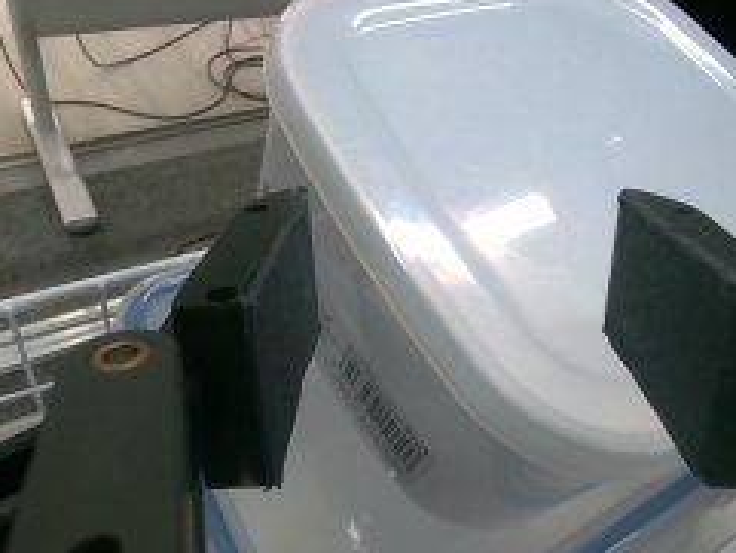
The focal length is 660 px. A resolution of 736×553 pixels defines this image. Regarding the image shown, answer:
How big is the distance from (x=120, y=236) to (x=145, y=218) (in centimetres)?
7.7

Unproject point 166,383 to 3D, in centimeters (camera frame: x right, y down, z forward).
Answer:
(-2.1, 1.1, 7.1)

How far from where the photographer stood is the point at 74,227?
1419 mm

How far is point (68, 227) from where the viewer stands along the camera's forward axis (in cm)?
141.3

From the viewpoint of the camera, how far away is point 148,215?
1.519 meters

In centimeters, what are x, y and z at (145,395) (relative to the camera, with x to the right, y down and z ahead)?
(-2.2, 1.2, 6.9)

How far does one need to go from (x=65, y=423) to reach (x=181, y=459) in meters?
0.014

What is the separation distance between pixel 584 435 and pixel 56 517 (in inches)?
3.43

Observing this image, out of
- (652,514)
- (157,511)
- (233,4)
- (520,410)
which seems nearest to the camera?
(157,511)

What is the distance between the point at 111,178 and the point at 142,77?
18.37 inches

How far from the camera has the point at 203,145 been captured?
68.50 inches

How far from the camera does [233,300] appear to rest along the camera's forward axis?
0.261 ft

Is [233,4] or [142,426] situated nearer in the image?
[142,426]

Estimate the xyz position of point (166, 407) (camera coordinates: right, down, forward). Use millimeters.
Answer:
(-20, 13, 67)

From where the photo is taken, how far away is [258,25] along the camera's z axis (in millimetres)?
2219

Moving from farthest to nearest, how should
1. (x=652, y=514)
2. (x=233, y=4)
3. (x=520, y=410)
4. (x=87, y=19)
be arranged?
1. (x=233, y=4)
2. (x=87, y=19)
3. (x=652, y=514)
4. (x=520, y=410)

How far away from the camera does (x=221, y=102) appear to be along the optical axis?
6.208ft

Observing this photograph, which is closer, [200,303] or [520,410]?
[200,303]

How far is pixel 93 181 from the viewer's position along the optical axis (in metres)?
1.562

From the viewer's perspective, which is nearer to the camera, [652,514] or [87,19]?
[652,514]

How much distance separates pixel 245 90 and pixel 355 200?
1.935 meters

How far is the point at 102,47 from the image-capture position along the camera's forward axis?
1.977 m
